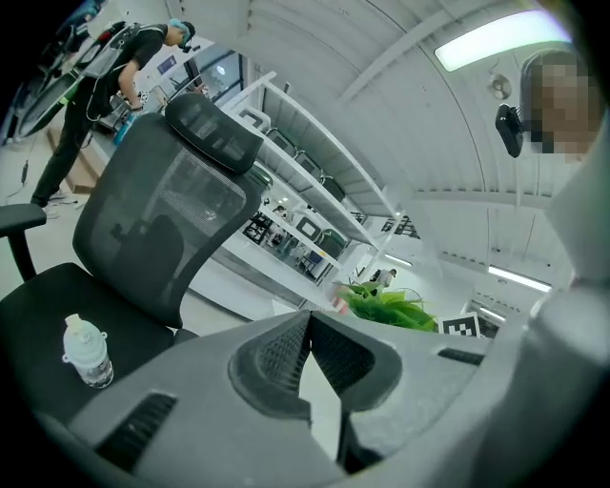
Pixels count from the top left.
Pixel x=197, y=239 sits 0.347 meters from the camera.
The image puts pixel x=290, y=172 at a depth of 1.247 meters.
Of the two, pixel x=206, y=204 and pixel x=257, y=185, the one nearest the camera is pixel x=206, y=204.
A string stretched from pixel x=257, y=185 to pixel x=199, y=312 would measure 1.163 meters.
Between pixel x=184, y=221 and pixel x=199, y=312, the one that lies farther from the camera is pixel x=199, y=312.
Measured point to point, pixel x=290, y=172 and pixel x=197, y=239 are 1.106 meters apart.
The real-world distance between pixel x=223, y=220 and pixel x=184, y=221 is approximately 0.112 meters.
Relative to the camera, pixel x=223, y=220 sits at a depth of 0.380 meters.
